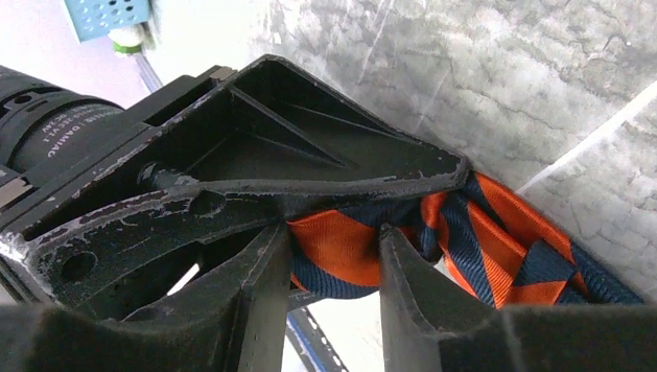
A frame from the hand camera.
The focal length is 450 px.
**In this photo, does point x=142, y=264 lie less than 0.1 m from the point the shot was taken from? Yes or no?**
No

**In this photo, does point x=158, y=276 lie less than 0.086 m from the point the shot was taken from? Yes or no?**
No

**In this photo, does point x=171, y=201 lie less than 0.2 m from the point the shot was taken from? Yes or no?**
Yes

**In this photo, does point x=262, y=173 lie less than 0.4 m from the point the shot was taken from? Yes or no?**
Yes

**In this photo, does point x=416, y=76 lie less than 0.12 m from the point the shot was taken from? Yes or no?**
No

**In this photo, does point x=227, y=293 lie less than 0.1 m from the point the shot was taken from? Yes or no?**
Yes

